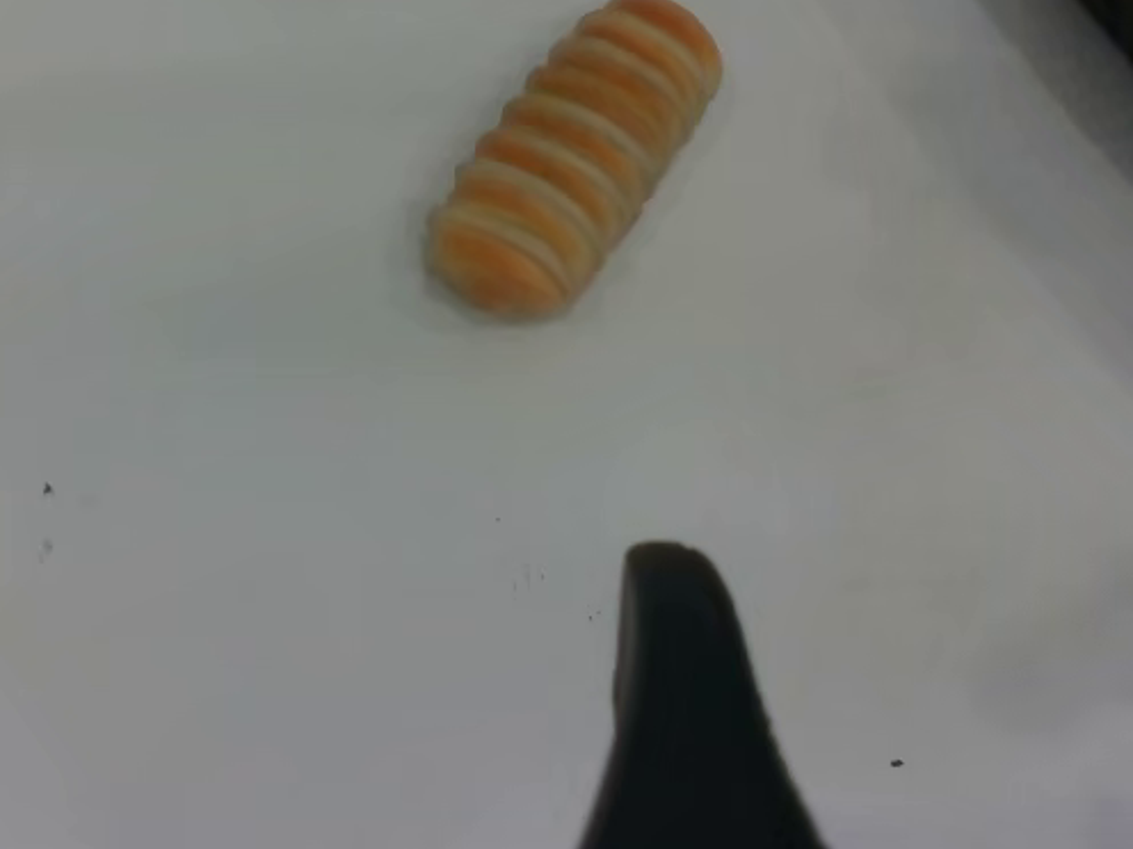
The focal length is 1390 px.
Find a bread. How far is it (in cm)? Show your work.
Position in the image: (556, 183)
Opposite edges: (468, 301), (684, 9)
Span in pixels = √((684 − 468)² + (301 − 9)²) = 363 px
Physical span ≈ 14.3 cm
Distance = focal length × physical span ÷ span in pixels = 1390 × 14.3 ÷ 363 = 54.8 cm
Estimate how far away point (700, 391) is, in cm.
51.5
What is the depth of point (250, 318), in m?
0.523
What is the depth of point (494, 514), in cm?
49.3
